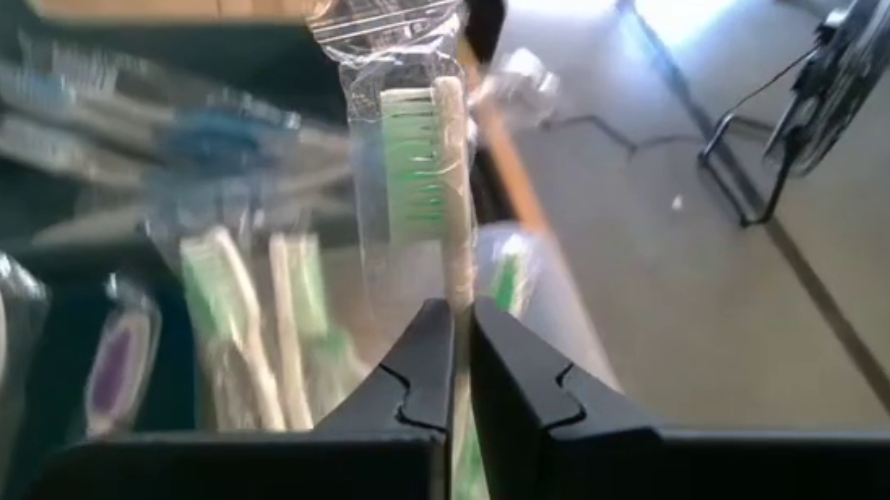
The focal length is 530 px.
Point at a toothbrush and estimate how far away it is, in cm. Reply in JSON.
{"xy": [218, 281], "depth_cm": 14.7}
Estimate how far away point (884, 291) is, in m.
1.474
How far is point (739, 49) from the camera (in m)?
2.036
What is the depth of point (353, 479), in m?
0.035
